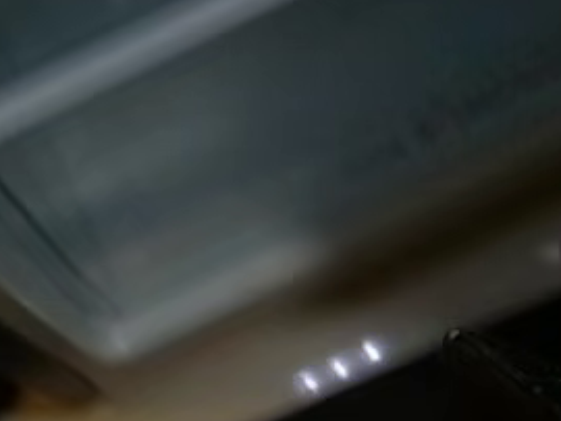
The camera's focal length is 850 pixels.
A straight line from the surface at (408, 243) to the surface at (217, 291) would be 121 millimetres long.
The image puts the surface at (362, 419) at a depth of 473 millimetres.
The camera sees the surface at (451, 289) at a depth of 500 millimetres.
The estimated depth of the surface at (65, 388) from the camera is 410 millimetres.
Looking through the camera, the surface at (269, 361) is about 486 millimetres away.
